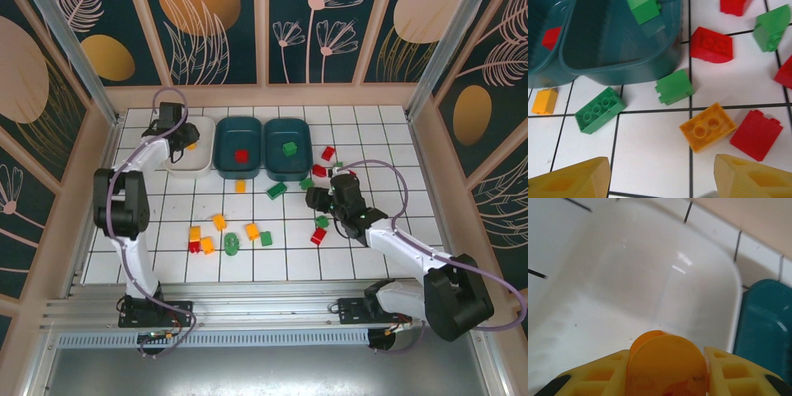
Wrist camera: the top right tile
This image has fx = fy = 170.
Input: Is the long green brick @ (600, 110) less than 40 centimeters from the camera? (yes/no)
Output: Yes
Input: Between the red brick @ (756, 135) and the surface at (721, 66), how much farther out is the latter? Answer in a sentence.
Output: Depth-wise, the surface at (721, 66) exceeds the red brick @ (756, 135) by 5.3 centimeters.
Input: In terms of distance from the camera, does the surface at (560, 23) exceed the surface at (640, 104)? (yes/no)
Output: Yes
